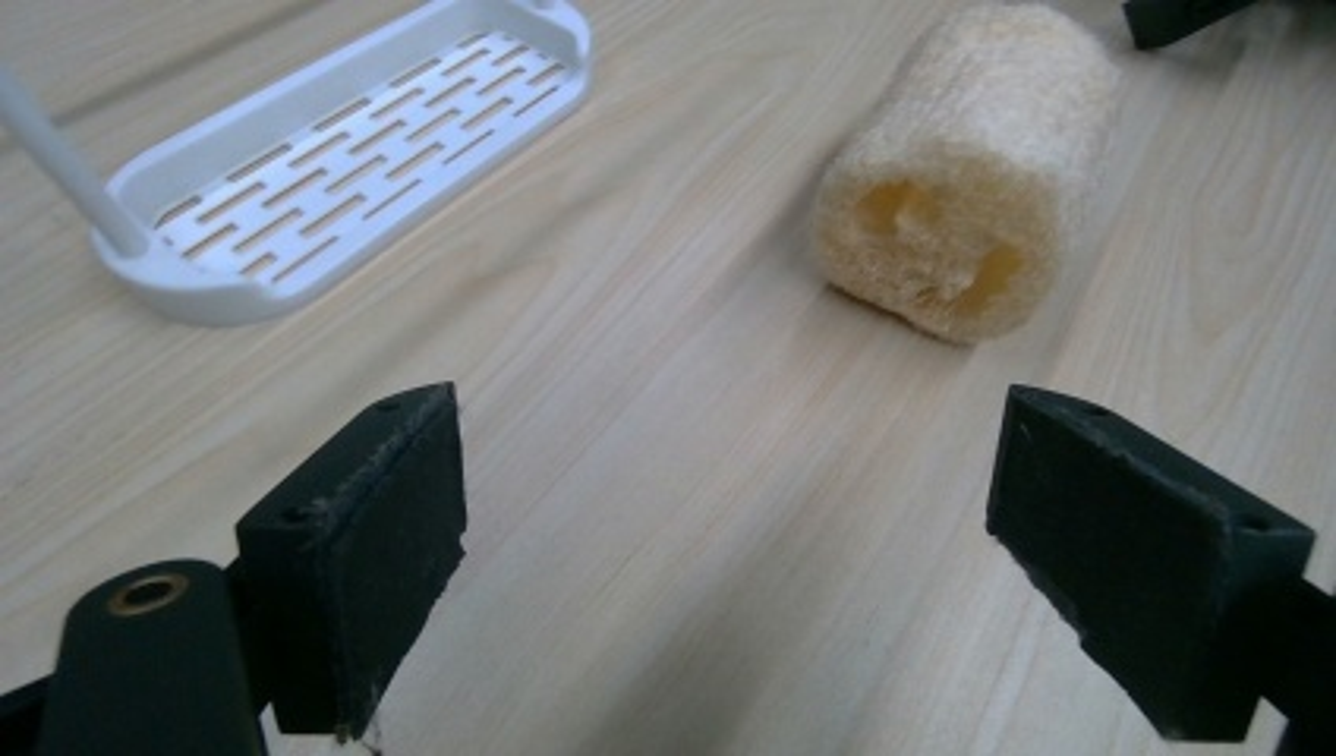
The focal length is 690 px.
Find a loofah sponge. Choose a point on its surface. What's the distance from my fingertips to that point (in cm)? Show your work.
Where the fingertips would meet: pixel (726, 423), depth ≈ 11.4 cm
Loofah sponge: pixel (953, 193), depth ≈ 15.1 cm
Ahead = object depth - fingertip depth = 15.1 - 11.4 = 3.7 cm
Right of the fingertips ≈ 5.4 cm
Down from the fingertips ≈ -4.9 cm
Total distance = √(ahead² + right² + down²) = √(3.7² + 5.4² + (-4.9)²) = 8.2 cm
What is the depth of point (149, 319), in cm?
18.3
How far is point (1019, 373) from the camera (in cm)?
18.9
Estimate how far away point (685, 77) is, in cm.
25.5
